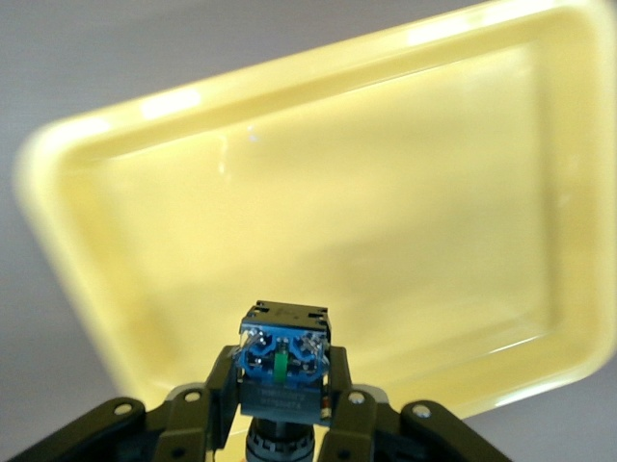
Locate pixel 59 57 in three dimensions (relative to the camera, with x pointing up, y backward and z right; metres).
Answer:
(0.097, -0.204, -0.139)

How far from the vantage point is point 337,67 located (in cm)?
20.6

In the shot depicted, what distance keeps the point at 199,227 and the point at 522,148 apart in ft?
0.730

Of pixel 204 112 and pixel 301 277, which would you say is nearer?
pixel 204 112

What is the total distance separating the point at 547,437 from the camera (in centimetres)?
32.7

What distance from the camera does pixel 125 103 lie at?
200mm

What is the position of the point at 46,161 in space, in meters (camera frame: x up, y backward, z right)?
(0.037, -0.193, -0.138)

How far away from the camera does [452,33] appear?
207 mm

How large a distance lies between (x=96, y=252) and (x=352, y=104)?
17.8cm

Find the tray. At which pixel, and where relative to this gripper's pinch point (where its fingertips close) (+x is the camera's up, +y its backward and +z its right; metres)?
[385, 193], offset (0.085, -0.085, 0.060)

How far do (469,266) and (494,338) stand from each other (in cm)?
6.9

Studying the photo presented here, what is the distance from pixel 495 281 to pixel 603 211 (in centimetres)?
8.5

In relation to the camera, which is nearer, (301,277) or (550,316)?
(301,277)

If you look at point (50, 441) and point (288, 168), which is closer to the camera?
point (50, 441)

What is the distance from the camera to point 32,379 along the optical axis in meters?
0.255

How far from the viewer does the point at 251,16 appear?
21.0 centimetres

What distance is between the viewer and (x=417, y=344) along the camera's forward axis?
0.284 meters

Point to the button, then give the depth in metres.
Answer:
[283, 352], 0.135 metres

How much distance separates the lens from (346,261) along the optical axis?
25.8 centimetres
